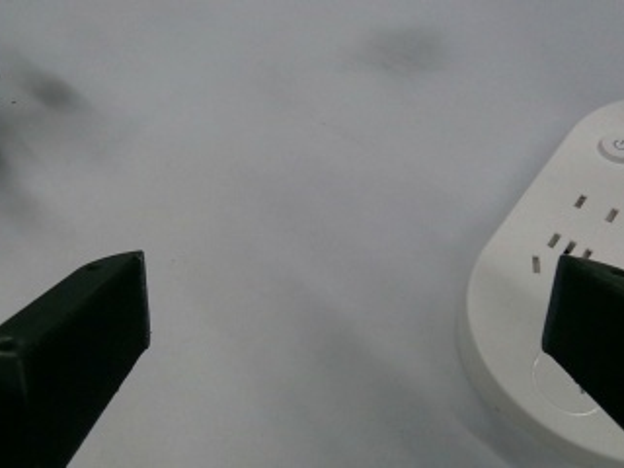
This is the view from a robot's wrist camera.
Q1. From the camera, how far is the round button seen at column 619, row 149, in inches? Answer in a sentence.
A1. The camera sees the round button seen at column 619, row 149 at a depth of 7.6 inches.

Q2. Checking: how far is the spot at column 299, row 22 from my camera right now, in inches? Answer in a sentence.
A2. From the lens, the spot at column 299, row 22 is about 13.2 inches away.

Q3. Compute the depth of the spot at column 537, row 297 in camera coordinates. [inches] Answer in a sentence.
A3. The spot at column 537, row 297 lies at roughly 6.5 inches from the camera.

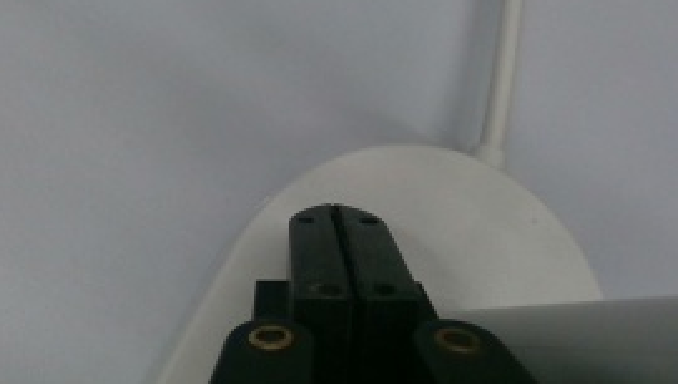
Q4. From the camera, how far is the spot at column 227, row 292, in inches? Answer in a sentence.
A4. The camera sees the spot at column 227, row 292 at a depth of 3.7 inches.

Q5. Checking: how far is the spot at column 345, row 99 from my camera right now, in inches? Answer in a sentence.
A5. From the lens, the spot at column 345, row 99 is about 6.5 inches away.

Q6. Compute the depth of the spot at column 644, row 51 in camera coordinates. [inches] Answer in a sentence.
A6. The spot at column 644, row 51 lies at roughly 8.2 inches from the camera.

